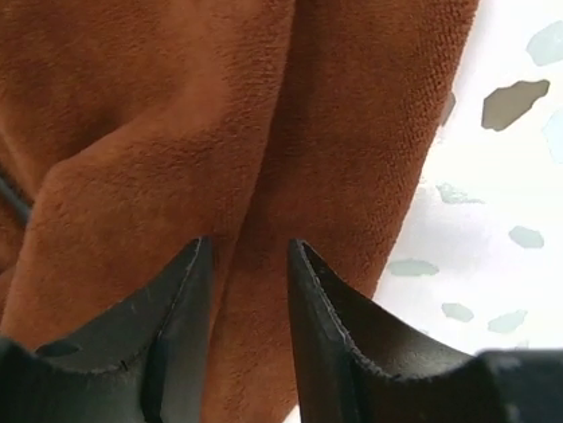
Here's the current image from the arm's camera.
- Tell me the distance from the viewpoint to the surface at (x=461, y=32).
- Roughly 14.1 cm.
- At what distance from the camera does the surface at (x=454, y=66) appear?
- Maybe 14.6 cm.
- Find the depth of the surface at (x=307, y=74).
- Around 15.2 cm.
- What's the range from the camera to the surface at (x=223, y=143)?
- About 14.5 cm.
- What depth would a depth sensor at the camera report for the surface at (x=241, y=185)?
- About 15.0 cm.
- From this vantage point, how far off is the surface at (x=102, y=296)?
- It's 16.1 cm away.
